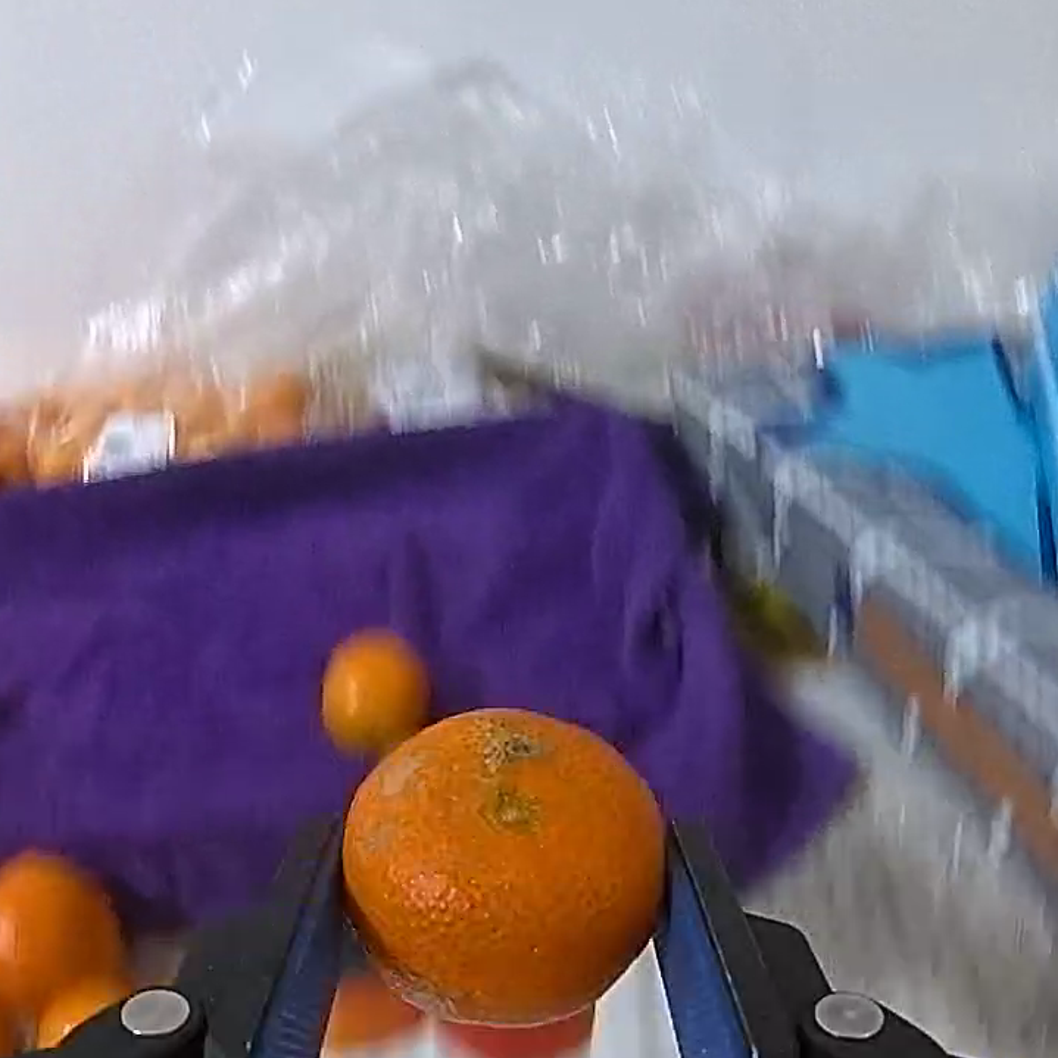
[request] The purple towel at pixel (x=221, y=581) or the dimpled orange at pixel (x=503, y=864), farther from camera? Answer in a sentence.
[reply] Depth comparison of the purple towel at pixel (x=221, y=581) and the dimpled orange at pixel (x=503, y=864): the farther is the purple towel.
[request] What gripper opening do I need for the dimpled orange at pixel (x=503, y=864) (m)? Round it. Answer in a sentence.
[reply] From the image, the width of the dimpled orange at pixel (x=503, y=864) is estimated at 0.04 metres.
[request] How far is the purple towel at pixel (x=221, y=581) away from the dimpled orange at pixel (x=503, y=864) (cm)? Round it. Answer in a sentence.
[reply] From the purple towel at pixel (x=221, y=581) to the dimpled orange at pixel (x=503, y=864) it is 28 centimetres.
